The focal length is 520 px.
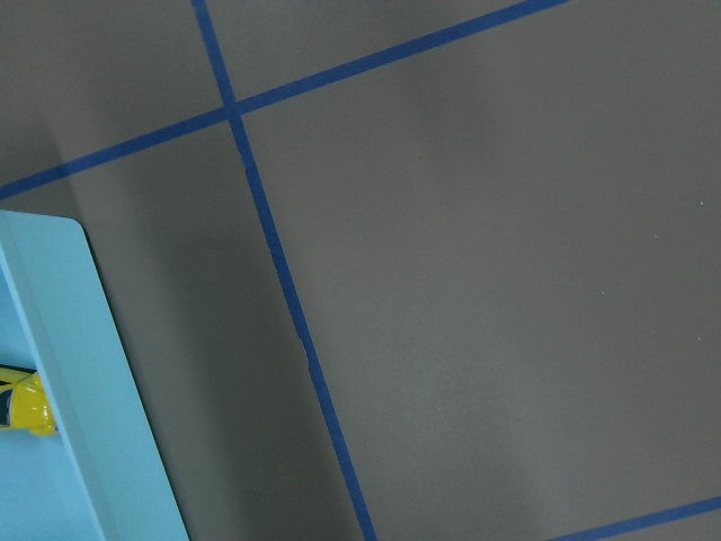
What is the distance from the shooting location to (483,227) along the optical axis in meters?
0.400

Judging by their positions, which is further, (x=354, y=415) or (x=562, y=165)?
(x=354, y=415)

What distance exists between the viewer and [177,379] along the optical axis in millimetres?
426

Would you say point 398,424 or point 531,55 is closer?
point 531,55

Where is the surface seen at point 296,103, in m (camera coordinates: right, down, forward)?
(-0.049, -0.127, 0.398)

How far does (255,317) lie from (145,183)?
0.137 metres

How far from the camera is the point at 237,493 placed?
17.06 inches

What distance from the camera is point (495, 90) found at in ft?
1.275

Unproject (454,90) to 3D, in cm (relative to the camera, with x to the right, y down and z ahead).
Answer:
(7.0, -13.4, 39.0)

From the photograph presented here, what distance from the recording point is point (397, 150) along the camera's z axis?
397mm

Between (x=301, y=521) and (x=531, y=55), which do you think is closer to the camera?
(x=531, y=55)

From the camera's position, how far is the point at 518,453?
41.6 cm

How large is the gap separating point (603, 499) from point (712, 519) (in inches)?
3.48

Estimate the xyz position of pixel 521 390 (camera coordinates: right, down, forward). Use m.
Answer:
(0.127, 0.096, 0.411)

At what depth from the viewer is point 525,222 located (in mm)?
397

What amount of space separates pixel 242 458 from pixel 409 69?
337mm

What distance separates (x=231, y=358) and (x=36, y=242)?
0.163 m

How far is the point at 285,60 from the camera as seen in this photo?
39.5 centimetres

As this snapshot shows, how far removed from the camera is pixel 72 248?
39.7 centimetres

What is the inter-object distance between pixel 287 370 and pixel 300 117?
20.0 centimetres

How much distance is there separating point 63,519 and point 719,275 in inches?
22.28
